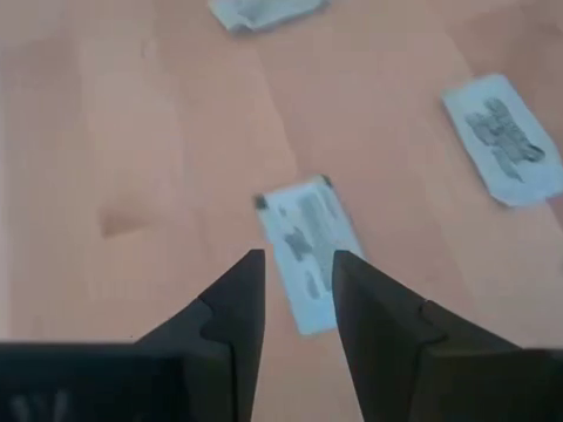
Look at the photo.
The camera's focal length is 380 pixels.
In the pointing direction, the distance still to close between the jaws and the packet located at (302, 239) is 2 in.
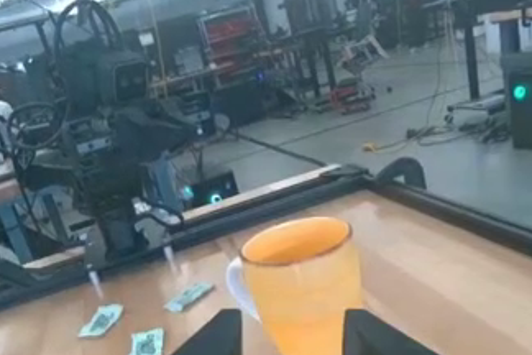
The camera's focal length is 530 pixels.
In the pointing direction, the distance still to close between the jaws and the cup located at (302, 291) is 10 in.
